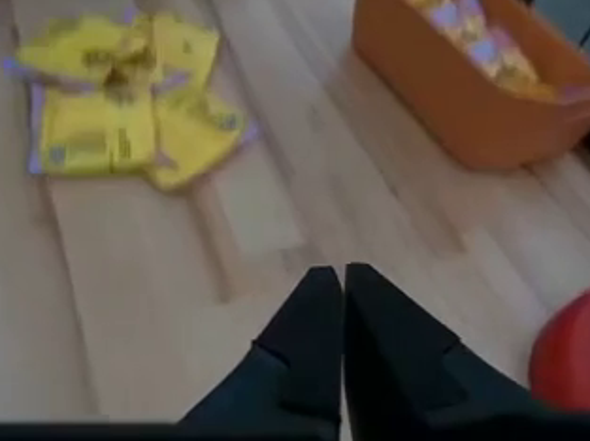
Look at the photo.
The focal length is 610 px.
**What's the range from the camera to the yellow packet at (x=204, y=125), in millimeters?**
395 millimeters.

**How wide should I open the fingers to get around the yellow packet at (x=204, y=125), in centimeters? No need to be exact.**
5 centimeters.

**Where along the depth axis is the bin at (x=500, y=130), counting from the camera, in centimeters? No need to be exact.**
39 centimeters.

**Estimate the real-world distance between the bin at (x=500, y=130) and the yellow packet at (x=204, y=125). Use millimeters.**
190 millimeters.

